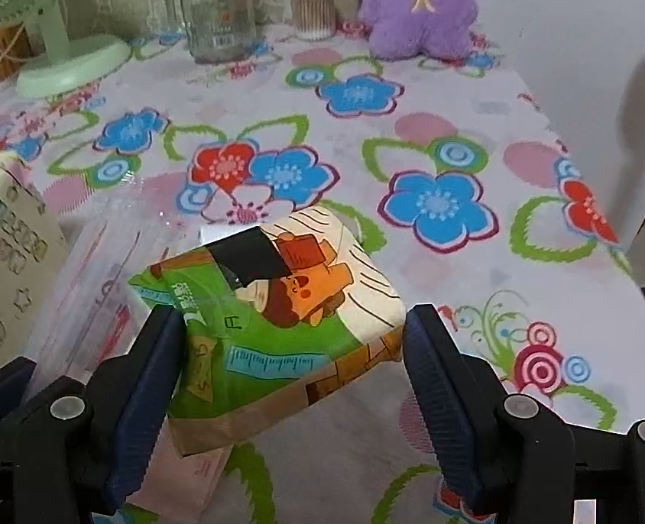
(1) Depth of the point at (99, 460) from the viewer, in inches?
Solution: About 2.7 in
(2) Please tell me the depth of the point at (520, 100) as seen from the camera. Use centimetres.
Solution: About 40.9 cm
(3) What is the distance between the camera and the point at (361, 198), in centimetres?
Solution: About 31.8 cm
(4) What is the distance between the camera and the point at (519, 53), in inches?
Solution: About 23.9 in
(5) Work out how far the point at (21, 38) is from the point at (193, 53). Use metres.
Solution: About 0.376 m
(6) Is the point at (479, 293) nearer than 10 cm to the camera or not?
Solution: No
